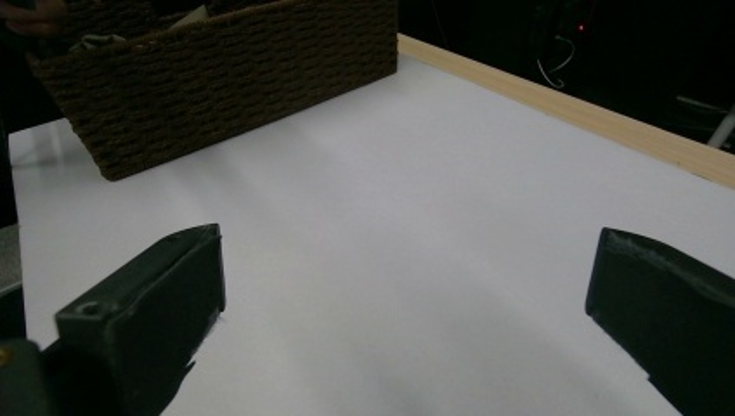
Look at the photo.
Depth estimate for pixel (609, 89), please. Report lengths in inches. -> ~57 inches
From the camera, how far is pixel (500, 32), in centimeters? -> ~148 centimeters
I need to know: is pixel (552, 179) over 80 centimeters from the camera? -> No
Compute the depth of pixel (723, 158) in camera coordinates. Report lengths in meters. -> ~0.38 meters
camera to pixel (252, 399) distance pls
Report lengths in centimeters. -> ~22 centimeters
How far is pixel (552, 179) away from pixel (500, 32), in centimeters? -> ~137 centimeters
